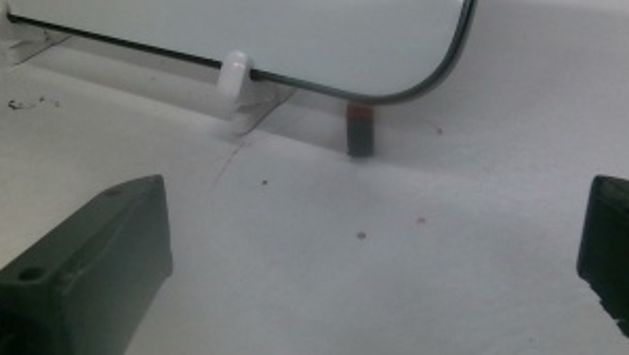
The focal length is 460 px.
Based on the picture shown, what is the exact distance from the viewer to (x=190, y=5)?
0.203m

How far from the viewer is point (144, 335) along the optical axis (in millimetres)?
141

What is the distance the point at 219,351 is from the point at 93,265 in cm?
7.9

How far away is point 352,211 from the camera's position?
6.68 inches

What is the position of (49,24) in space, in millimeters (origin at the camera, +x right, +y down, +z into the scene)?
(-141, -82, 245)

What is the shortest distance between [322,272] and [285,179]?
47 mm

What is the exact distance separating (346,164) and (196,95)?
0.307 ft

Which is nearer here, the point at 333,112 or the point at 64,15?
the point at 333,112

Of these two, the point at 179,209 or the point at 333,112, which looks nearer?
the point at 179,209

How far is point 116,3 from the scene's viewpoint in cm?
22.2

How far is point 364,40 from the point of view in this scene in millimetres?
171

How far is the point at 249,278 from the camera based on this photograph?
0.501ft

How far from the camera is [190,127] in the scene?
21.4cm

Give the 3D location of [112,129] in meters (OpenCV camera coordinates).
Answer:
(-0.095, -0.023, 0.219)

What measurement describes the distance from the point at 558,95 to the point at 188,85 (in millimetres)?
183

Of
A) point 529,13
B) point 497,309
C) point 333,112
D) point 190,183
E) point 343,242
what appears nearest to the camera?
point 497,309

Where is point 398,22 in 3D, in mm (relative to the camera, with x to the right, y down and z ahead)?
(31, -57, 166)

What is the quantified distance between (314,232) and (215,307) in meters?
0.042

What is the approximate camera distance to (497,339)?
0.130 meters

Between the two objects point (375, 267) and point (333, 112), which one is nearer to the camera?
point (375, 267)

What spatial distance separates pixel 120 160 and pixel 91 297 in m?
0.146

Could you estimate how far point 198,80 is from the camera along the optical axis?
0.243 meters

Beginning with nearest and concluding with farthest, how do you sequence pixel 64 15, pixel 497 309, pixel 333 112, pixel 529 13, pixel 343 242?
pixel 497 309 < pixel 343 242 < pixel 333 112 < pixel 64 15 < pixel 529 13
